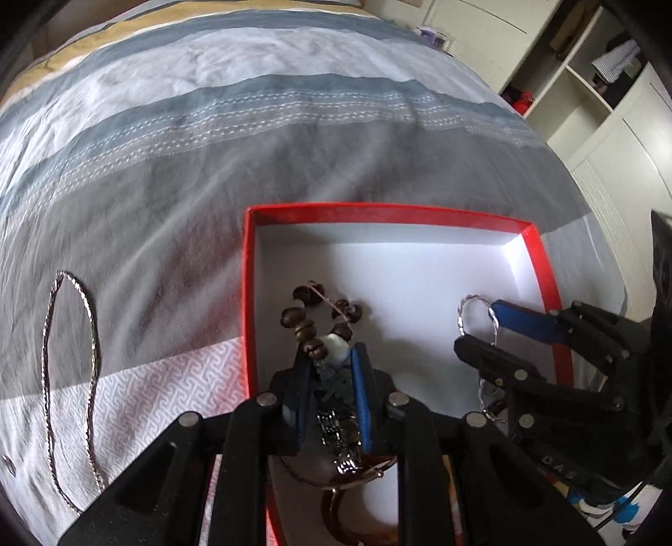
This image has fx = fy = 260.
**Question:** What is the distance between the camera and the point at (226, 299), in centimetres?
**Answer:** 12.8cm.

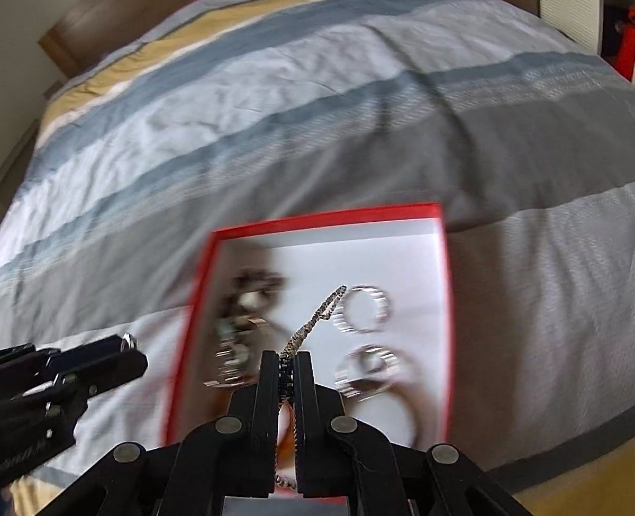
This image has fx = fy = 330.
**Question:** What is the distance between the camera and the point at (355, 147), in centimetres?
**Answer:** 33.4cm.

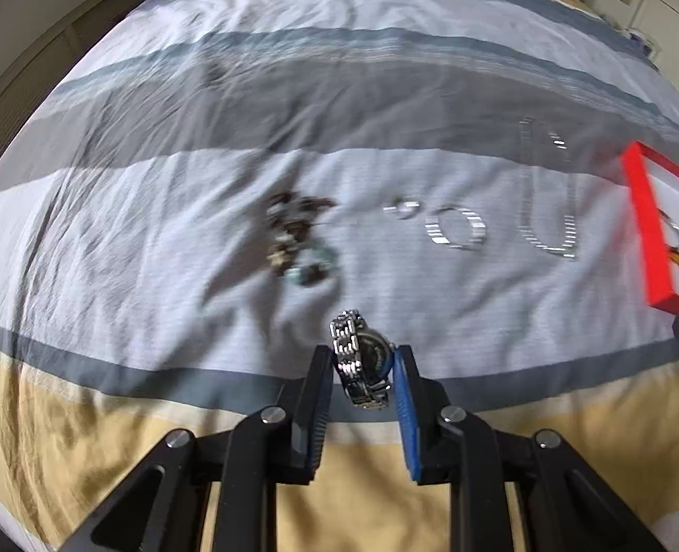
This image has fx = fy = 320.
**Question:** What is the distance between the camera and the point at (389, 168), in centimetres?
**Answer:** 23.7cm.

